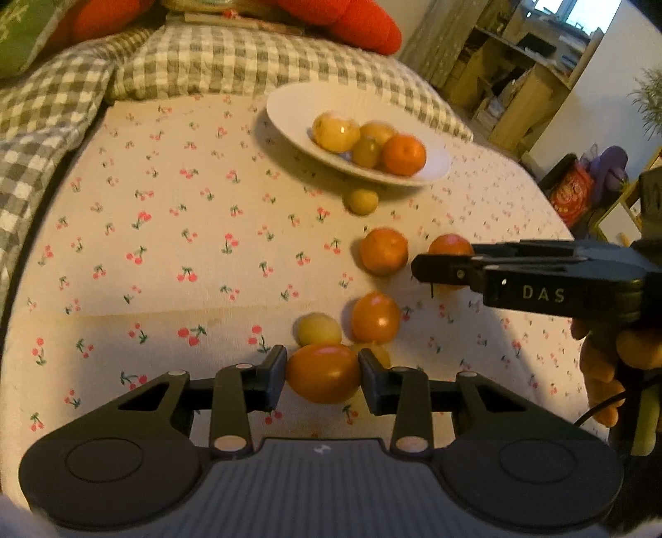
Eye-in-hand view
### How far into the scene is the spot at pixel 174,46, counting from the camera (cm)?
About 27.7 cm

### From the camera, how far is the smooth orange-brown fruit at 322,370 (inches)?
About 5.3 in

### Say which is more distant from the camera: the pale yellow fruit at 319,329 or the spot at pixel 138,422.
The pale yellow fruit at 319,329

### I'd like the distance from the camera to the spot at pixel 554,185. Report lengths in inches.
About 51.9 in

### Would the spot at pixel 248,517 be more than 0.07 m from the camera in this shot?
Nope

